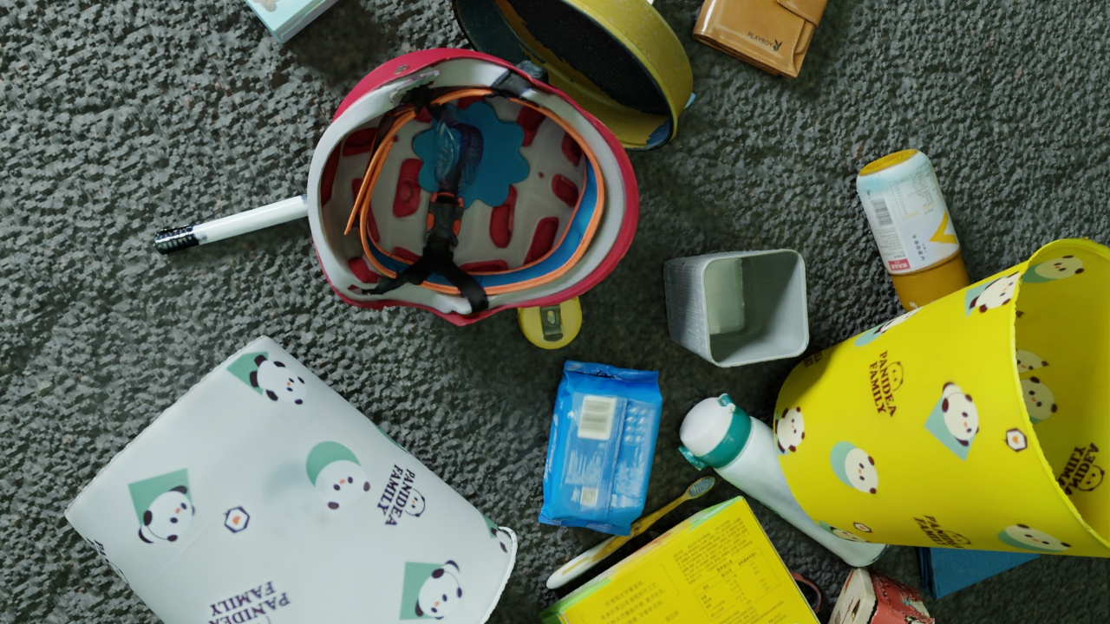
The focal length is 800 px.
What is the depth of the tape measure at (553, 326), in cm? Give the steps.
Opposite edges: (520, 329), (582, 318)
True span across the line of sight ≈ 5.6 cm
Span in pixels = sqrt((582 - 520)^2 + (329 - 318)^2) = 63 px
Distance = focal length * true span / span in pixels = 800 * 5.6 / 63 = 71.1 cm
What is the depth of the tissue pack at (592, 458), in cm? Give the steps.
Opposite edges: (612, 366), (586, 528)
True span across the line of sight ≈ 15.0 cm
Span in pixels = sqrt((612 - 586)^2 + (528 - 366)^2) = 164 px
Distance = focal length * true span / span in pixels = 800 * 15.0 / 164 = 73.2 cm
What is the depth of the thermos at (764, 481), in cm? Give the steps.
Opposite edges: (687, 412), (876, 559)
True span across the line of sight ≈ 22.9 cm
Span in pixels = sqrt((876 - 687)^2 + (559 - 412)^2) = 239 px
Distance = focal length * true span / span in pixels = 800 * 22.9 / 239 = 76.7 cm
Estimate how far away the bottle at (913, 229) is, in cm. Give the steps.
Opposite edges: (886, 155), (938, 298)
True span across the line of sight ≈ 14.6 cm
Span in pixels = sqrt((938 - 886)^2 + (298 - 155)^2) = 152 px
Distance = focal length * true span / span in pixels = 800 * 14.6 / 152 = 76.8 cm
